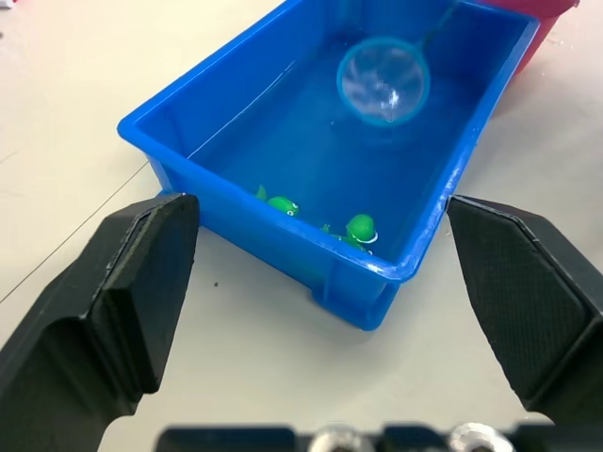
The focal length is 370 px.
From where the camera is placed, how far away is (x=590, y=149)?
13.26 inches

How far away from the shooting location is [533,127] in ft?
1.153

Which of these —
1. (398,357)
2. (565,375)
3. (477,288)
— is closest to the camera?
(565,375)

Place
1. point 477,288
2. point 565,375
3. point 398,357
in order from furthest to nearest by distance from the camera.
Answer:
point 398,357
point 477,288
point 565,375

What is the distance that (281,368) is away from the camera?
0.220m

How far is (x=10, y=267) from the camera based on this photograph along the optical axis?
10.01 inches

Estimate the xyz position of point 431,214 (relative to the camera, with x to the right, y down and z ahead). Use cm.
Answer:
(6.6, -0.6, 18.9)

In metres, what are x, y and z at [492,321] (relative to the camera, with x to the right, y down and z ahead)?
(0.041, 0.021, 0.079)

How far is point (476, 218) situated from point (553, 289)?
0.083 feet

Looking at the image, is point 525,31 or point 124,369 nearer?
point 124,369

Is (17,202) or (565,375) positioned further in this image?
(17,202)

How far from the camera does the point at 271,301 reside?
0.799 feet

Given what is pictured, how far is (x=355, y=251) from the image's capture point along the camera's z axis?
0.175 meters

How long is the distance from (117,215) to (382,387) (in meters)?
0.190

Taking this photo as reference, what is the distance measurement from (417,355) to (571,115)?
30.7 centimetres

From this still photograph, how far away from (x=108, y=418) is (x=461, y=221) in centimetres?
8.6

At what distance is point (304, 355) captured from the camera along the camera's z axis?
0.224 m

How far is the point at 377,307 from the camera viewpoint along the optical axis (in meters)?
0.220

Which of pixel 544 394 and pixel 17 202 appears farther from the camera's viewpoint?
pixel 17 202

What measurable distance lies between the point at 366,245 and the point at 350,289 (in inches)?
1.97

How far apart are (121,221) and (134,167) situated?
0.826 ft

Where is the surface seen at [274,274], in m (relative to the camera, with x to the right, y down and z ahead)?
(-0.019, 0.033, 0.254)

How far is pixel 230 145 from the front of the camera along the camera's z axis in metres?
0.291
